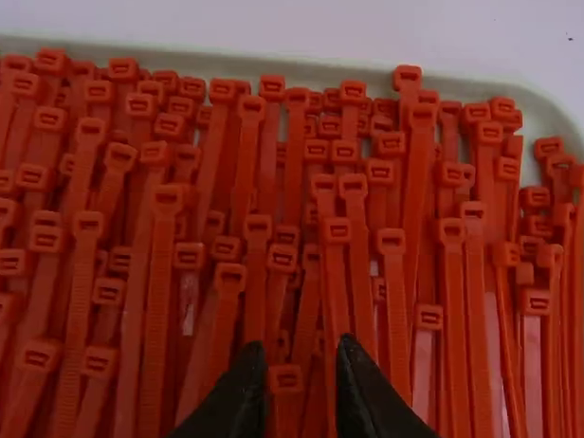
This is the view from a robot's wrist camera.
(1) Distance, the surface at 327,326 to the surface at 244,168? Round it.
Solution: approximately 6 centimetres
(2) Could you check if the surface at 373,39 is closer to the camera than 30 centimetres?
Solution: yes
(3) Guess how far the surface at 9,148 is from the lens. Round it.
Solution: approximately 12 centimetres
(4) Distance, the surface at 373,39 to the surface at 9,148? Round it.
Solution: approximately 14 centimetres
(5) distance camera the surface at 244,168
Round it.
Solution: approximately 13 centimetres
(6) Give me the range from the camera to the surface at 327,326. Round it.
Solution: approximately 11 centimetres
